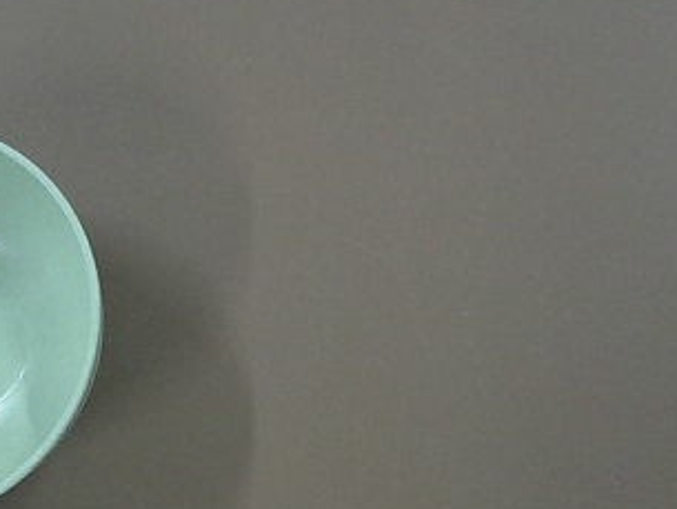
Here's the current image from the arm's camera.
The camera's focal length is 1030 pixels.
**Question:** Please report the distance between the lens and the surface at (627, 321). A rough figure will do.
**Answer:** That's 38 cm.

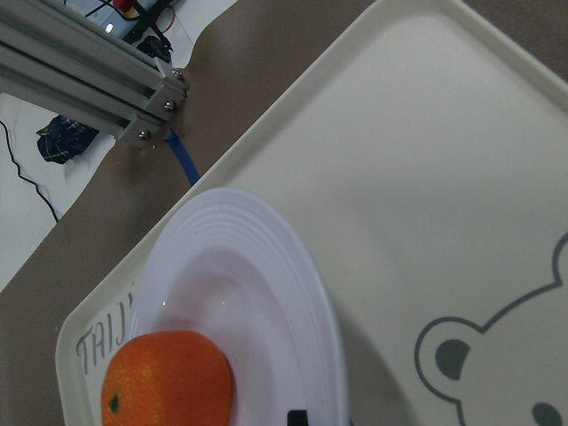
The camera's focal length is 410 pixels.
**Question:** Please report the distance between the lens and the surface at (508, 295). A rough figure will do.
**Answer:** That's 17 cm.

